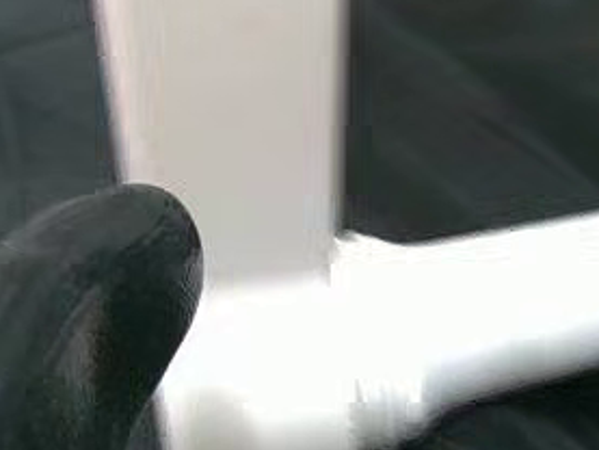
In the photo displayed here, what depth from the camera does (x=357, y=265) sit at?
19.0 cm

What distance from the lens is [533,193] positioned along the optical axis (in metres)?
0.27

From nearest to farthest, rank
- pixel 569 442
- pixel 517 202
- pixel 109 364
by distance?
1. pixel 109 364
2. pixel 569 442
3. pixel 517 202

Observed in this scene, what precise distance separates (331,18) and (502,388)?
109mm

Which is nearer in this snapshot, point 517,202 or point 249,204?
point 249,204

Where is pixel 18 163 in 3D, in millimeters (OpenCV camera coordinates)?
(-92, -21, 300)

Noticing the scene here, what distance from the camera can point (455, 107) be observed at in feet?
1.02

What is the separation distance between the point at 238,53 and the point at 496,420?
0.12 metres

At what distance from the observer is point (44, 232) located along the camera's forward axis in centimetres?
8.3

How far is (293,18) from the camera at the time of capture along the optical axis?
0.13m

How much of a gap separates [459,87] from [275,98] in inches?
7.56

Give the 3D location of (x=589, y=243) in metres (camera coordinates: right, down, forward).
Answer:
(0.070, 0.004, 0.208)

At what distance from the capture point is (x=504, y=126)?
0.986 feet

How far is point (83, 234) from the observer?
0.268 feet

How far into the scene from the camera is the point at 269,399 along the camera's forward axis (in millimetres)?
172

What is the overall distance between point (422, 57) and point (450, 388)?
176 mm

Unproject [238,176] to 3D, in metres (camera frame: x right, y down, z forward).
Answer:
(-0.010, -0.009, 0.151)

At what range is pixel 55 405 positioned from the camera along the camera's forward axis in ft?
0.23

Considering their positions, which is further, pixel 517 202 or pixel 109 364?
pixel 517 202

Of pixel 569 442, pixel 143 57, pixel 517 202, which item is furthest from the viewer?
pixel 517 202

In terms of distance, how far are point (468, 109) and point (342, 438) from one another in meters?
0.17
